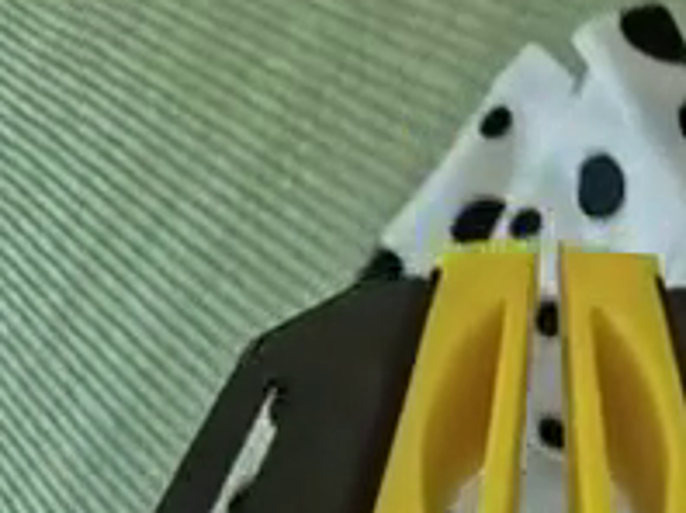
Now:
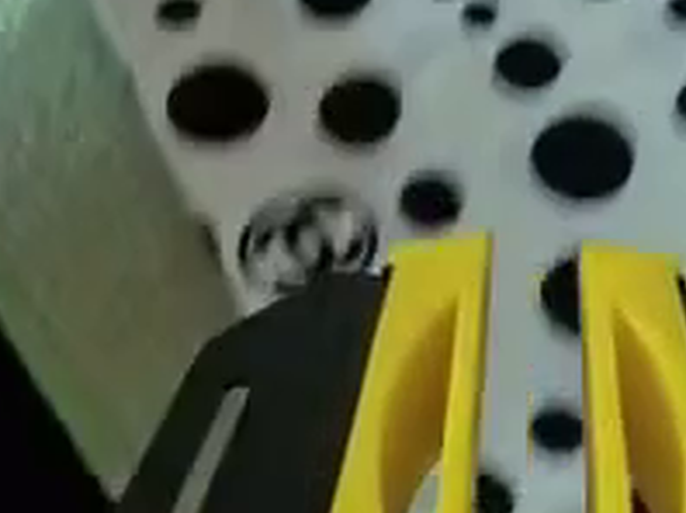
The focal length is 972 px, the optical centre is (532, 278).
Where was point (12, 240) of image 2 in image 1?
out of view
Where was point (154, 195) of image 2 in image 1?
out of view
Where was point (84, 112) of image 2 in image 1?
out of view
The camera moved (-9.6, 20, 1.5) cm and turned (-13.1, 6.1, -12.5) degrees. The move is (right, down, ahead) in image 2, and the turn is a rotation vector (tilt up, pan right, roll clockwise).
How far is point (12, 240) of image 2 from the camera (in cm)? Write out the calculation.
Match in image 1: out of view, so can't triangulate
Depth ~ 32.4 cm
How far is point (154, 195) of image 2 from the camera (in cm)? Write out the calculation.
Match in image 1: out of view, so can't triangulate
Depth ~ 30.8 cm
